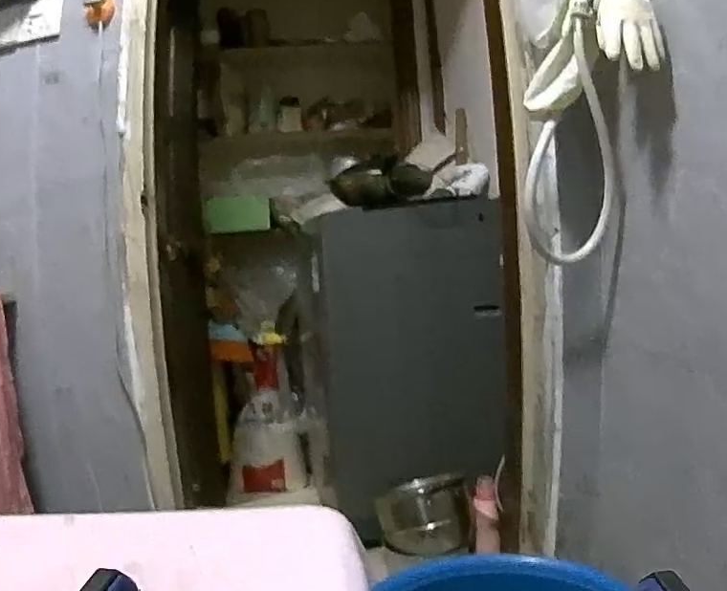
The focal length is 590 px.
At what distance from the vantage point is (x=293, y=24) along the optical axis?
226.8 centimetres

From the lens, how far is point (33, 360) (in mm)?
908

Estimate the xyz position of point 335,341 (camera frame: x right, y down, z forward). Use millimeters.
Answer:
(-66, 108, 1374)

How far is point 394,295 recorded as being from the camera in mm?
1400

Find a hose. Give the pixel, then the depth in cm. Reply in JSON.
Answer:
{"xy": [604, 144], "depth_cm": 90.9}

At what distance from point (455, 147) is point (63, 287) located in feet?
4.474

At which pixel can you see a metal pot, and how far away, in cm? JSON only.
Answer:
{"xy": [426, 510], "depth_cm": 119.5}

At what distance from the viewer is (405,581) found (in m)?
0.522

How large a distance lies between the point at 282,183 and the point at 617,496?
166.2 centimetres

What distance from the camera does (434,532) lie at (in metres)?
1.175

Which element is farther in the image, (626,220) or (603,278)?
(603,278)

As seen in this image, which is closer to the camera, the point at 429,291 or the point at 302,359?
the point at 429,291

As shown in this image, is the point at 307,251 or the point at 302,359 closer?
the point at 307,251

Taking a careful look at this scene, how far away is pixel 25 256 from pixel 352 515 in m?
0.975

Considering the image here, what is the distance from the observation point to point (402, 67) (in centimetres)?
224.2

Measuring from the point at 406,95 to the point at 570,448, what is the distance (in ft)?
5.343

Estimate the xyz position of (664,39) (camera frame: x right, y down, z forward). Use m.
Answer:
(0.469, -0.433, 0.794)

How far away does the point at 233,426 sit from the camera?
1.909 metres

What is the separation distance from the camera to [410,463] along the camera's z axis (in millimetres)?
1412
